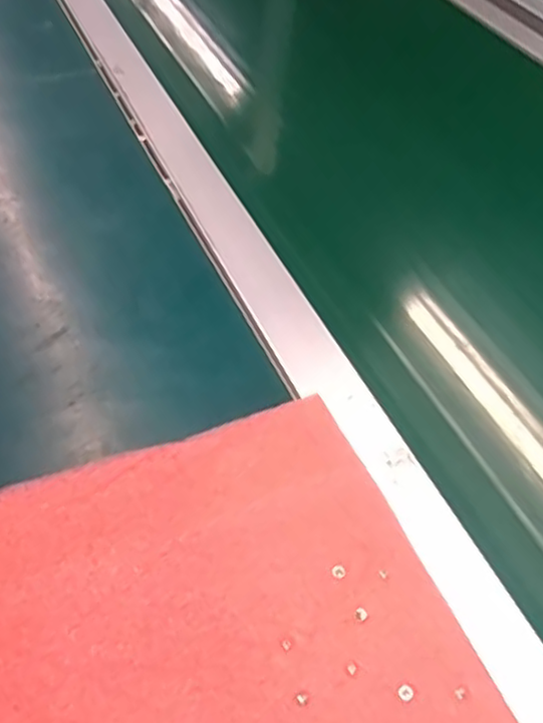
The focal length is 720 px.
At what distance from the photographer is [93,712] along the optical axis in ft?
0.866

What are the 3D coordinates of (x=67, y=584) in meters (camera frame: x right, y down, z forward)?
(-0.083, 0.091, 0.295)

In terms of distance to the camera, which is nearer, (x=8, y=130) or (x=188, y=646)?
(x=188, y=646)

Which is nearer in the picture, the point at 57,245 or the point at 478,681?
the point at 478,681

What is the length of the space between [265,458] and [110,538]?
81mm

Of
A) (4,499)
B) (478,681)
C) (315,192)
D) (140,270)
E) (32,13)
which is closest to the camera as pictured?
(478,681)

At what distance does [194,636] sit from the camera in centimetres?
28.6

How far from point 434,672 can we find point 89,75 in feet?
1.763

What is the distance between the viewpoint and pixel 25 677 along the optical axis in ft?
0.883

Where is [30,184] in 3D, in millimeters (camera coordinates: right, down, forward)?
(-173, -128, 511)

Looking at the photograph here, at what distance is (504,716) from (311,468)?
12.8 cm

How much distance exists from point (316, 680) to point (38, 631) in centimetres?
10.9

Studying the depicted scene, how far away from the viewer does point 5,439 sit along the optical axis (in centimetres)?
35.7

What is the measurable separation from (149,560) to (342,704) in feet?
0.313

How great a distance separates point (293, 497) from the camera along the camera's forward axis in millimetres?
333

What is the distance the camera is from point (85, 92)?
0.591 metres

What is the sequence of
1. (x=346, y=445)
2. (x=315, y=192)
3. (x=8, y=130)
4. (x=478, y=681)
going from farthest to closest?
(x=315, y=192) > (x=8, y=130) > (x=346, y=445) > (x=478, y=681)

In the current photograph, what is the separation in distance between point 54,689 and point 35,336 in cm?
19.8

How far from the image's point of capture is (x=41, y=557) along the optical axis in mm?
301

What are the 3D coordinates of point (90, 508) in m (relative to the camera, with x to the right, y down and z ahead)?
(-0.080, 0.065, 0.319)

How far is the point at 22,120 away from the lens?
565mm

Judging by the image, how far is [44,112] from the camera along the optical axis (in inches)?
22.63

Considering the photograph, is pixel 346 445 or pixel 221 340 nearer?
pixel 346 445
